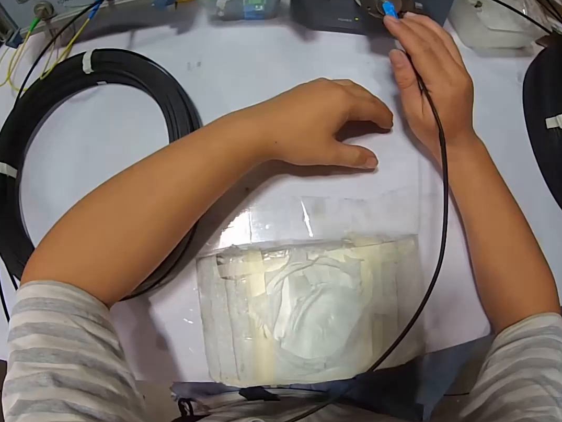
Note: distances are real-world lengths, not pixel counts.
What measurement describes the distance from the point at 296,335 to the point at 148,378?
0.187m

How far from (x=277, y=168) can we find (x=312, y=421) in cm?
28.6

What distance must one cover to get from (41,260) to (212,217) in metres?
0.179

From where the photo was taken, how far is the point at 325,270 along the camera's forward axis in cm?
29.3

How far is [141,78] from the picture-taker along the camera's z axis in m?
0.319

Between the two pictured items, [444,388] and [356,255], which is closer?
[356,255]

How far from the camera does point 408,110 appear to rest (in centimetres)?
29.2

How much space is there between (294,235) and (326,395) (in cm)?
27.2

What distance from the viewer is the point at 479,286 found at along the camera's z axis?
316 mm

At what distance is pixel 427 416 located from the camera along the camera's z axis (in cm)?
44.1

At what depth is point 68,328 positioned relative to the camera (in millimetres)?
184

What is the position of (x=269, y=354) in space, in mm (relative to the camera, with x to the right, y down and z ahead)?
(-9, 137, 288)

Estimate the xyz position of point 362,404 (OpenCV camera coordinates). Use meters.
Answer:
(0.127, 0.290, 0.412)

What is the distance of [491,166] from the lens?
11.50 inches

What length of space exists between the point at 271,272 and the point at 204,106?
8.19 inches

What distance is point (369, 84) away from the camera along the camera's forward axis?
36.6 centimetres

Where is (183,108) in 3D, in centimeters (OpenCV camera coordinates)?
(-10.2, -10.7, 31.5)

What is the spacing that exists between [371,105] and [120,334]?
1.208 ft

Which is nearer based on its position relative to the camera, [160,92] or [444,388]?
[160,92]

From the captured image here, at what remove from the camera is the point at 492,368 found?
0.822ft
